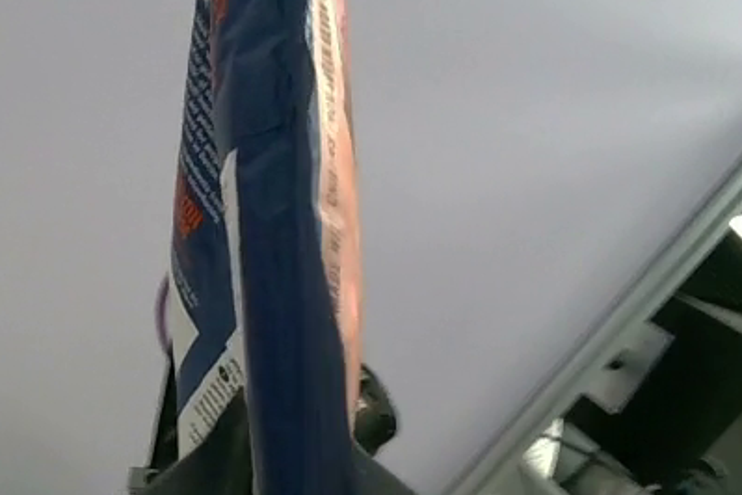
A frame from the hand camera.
Q: tool tip to the bag at x=265, y=296, distance please
A: Close to 65 mm.
